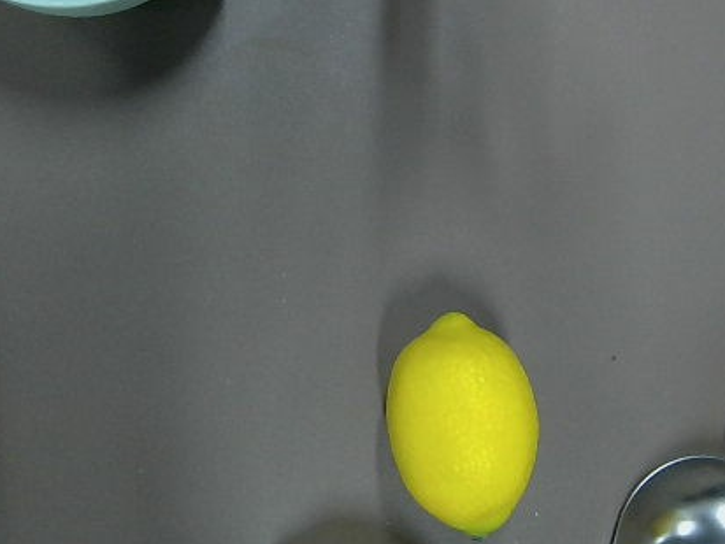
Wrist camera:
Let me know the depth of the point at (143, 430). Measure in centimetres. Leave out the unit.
37.4

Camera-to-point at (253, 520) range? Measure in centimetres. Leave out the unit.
37.7

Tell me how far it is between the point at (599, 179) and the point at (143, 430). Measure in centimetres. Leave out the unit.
24.8

